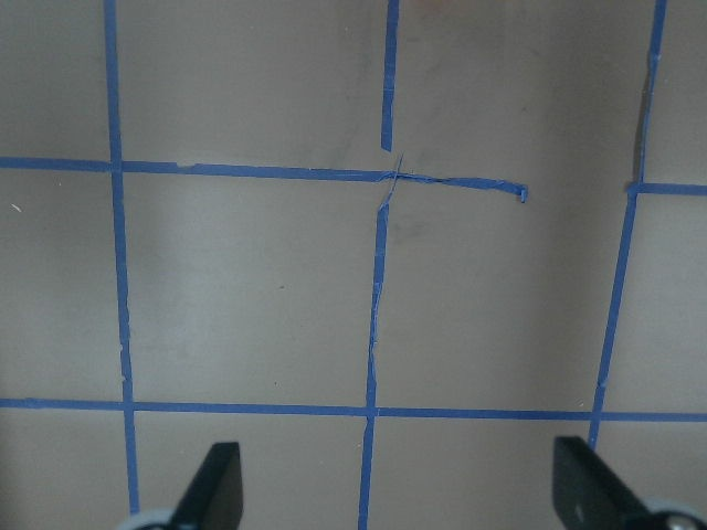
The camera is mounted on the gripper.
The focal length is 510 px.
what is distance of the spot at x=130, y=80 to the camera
~44.7 cm.
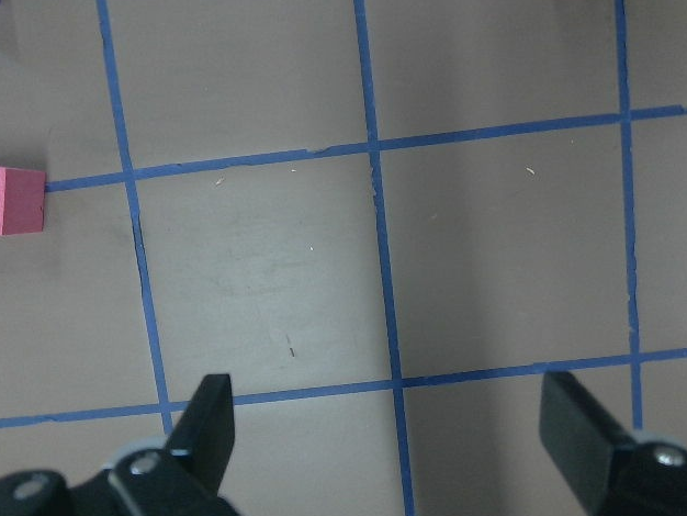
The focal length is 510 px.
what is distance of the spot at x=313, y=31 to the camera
~48.2 cm.
